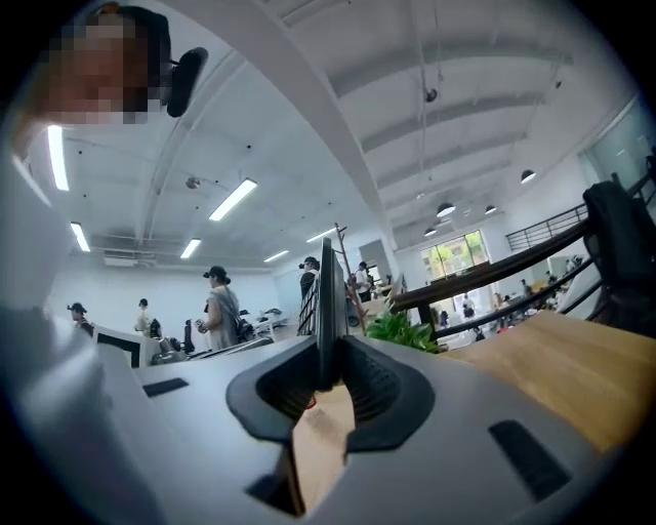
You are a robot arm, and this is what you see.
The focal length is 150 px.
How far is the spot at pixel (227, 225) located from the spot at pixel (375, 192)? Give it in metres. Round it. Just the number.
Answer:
4.5
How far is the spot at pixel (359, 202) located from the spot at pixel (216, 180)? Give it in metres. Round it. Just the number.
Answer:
4.2
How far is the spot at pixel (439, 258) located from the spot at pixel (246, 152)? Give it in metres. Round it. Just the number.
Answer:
7.4
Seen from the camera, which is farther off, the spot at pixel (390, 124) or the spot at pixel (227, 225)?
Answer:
spot at pixel (227, 225)
